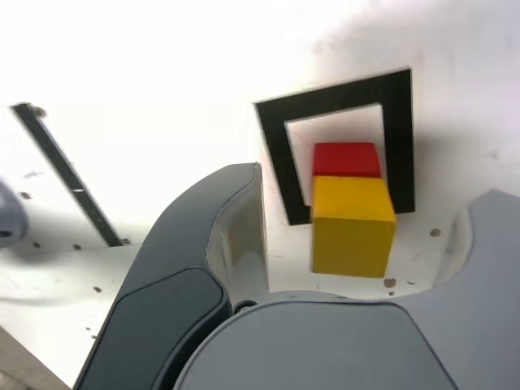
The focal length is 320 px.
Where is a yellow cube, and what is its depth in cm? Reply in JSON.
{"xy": [353, 225], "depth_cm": 15.6}
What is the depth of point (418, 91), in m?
0.191
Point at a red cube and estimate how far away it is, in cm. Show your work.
Pixel: (346, 159)
Endpoints: (313, 160), (378, 160)
Apparent span = 378 - 313 = 65 px
Physical span ≈ 3.9 cm
Distance = focal length × physical span / apparent span = 320 × 3.9 / 65 = 19.2 cm
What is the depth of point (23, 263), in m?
0.365
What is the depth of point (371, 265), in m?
0.168
